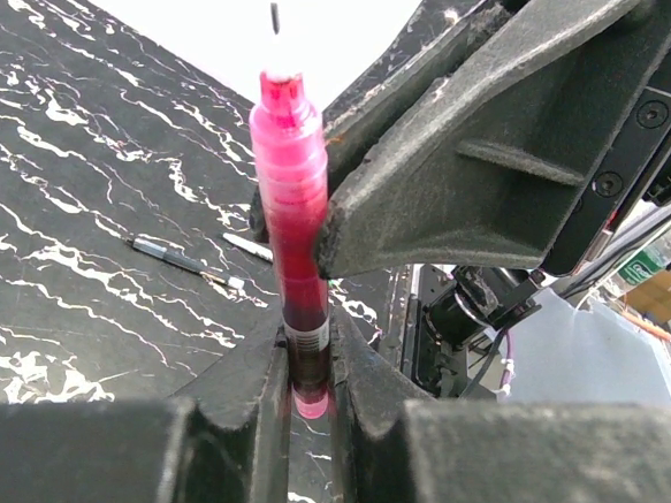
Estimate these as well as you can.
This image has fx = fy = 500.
Check if the surface at (608,211) is closer to camera than the surface at (16,383). Answer in JSON.

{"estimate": true}

Check if the surface at (344,149) is closer to camera than the surface at (395,0). Answer in JSON.

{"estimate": true}

Check if the surface at (477,311) is closer to camera than the surface at (366,113). Answer in JSON.

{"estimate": false}

Depth of the surface at (168,291) from the viewer? [centimetres] Answer in JSON.

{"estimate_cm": 44.4}

